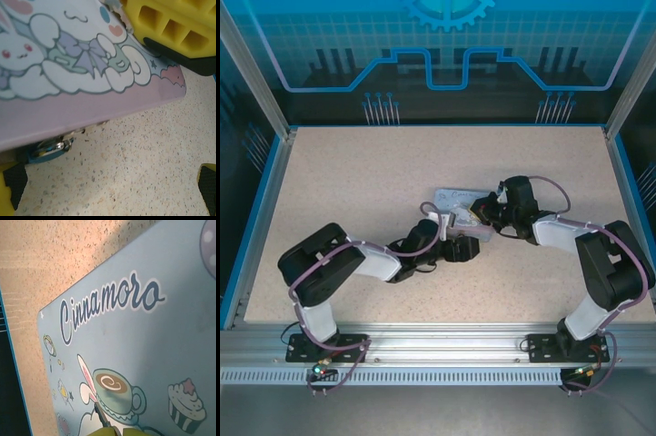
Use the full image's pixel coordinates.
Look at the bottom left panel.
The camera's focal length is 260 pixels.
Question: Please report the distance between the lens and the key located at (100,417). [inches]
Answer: Close to 4.2 inches.

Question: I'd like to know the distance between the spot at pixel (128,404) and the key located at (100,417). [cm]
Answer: I get 2.3 centimetres.

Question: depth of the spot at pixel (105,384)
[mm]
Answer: Its depth is about 99 millimetres.

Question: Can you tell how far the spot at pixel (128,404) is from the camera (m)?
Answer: Close to 0.089 metres.

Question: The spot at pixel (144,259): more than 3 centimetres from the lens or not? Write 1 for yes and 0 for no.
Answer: 1

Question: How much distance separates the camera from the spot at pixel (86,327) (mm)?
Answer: The camera is 105 millimetres from the spot at pixel (86,327).

